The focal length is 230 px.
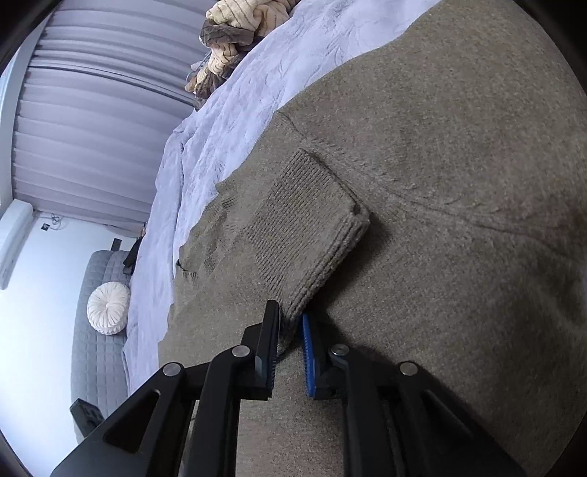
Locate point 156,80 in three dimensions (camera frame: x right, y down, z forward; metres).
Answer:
(-0.894, -1.168, 1.001)

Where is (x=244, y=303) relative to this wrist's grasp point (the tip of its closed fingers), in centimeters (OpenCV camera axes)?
(-3.0, -0.1, 1.8)

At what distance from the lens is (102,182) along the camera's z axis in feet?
4.522

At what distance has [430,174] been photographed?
0.208 feet

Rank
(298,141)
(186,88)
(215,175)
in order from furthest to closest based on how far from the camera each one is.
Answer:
(186,88), (215,175), (298,141)

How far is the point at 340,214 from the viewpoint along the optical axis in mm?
96

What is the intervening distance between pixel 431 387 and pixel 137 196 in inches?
85.01

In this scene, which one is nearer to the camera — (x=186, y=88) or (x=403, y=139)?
(x=403, y=139)

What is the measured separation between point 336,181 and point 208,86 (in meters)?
0.670

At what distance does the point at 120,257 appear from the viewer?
1445 mm

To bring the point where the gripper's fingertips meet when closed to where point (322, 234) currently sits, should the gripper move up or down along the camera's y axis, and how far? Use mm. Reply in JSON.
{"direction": "up", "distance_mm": 44}

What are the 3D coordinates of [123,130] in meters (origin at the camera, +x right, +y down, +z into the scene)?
(-1.223, -0.903, 1.157)

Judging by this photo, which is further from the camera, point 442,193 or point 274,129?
point 274,129

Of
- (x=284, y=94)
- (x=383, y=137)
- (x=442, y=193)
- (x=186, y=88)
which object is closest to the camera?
(x=442, y=193)

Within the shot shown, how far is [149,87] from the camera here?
101.8 centimetres

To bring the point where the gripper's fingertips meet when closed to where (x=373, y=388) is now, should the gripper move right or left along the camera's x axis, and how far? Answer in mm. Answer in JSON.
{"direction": "right", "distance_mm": 25}

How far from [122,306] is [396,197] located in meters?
1.511

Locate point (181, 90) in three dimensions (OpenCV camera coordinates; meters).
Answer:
(-0.741, -1.118, 1.132)

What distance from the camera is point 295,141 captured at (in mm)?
137

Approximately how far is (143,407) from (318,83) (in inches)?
7.36

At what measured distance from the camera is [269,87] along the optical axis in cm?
18.1

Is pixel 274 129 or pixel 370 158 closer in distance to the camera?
pixel 370 158

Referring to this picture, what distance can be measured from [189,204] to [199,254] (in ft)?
0.385

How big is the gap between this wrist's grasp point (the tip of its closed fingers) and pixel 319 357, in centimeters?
5.5

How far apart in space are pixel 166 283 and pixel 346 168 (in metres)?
0.405

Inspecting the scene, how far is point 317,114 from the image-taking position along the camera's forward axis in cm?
12.1

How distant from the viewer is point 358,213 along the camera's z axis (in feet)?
0.295
